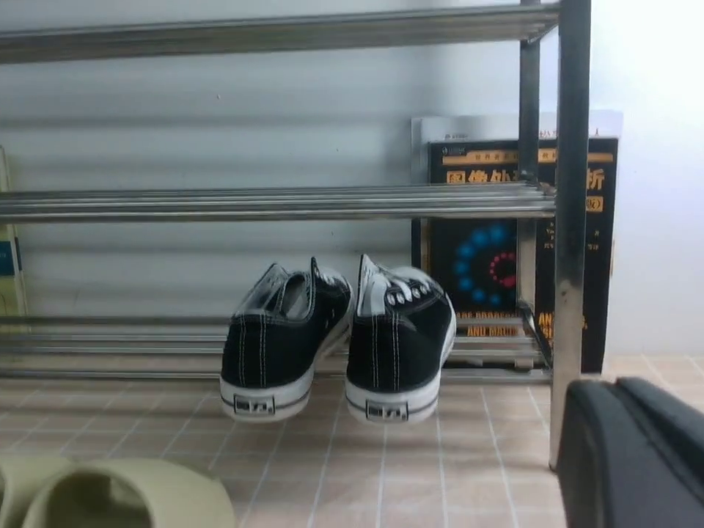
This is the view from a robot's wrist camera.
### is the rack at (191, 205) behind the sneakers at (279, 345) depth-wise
yes

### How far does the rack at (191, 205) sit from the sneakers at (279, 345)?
roughly 21.9 cm

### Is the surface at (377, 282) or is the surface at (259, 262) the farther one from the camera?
the surface at (259, 262)

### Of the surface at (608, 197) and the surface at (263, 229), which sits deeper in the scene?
the surface at (263, 229)

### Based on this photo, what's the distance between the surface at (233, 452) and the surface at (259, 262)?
roughly 29.5 cm

